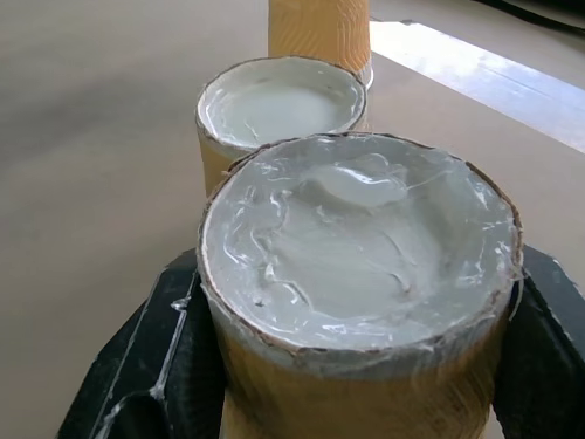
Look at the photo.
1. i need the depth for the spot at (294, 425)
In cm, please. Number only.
7.1
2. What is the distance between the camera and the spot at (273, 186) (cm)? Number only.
8.7
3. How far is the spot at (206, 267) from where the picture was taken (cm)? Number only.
7.3
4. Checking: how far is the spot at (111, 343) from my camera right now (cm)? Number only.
6.7
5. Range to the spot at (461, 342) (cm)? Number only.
6.4
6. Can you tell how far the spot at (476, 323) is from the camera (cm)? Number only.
6.4
